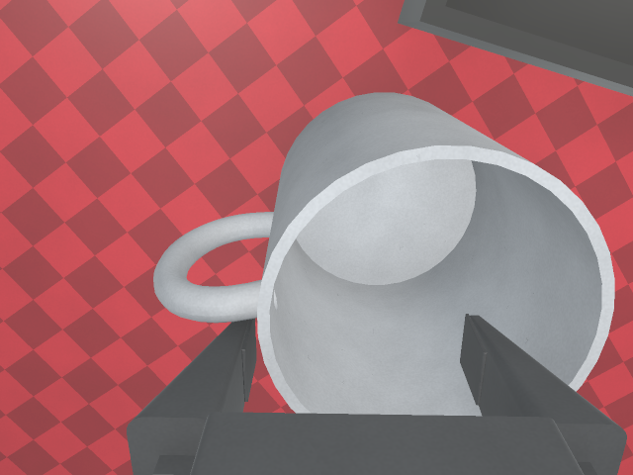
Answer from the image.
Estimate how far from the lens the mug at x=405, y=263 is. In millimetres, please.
240mm
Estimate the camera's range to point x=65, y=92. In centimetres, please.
21.6cm
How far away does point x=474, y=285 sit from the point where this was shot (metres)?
0.206m
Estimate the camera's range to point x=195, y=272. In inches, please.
9.6in
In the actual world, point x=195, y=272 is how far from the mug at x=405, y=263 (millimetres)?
93mm
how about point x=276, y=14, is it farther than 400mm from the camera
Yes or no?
No
